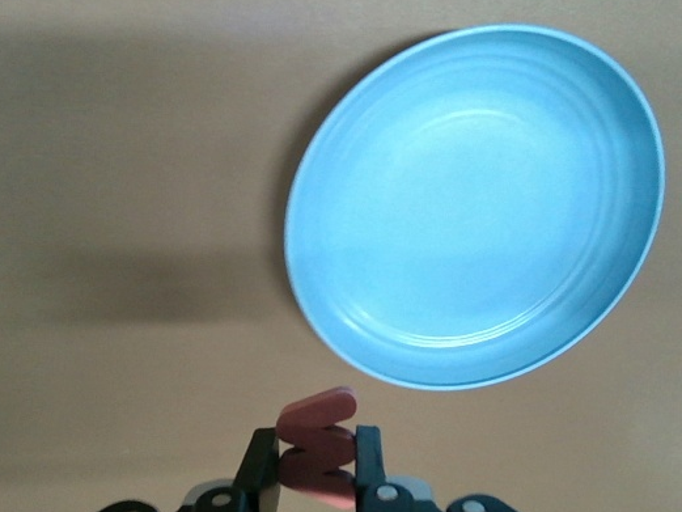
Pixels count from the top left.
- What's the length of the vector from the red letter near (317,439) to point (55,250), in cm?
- Roughly 18.3cm.
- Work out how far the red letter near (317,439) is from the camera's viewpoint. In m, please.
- Roughly 0.150m.
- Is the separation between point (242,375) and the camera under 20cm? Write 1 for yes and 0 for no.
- 0
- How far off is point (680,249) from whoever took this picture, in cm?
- Roughly 30.5cm.
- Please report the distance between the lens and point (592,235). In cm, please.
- Roughly 28.3cm.
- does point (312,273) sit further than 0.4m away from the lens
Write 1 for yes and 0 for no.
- 0
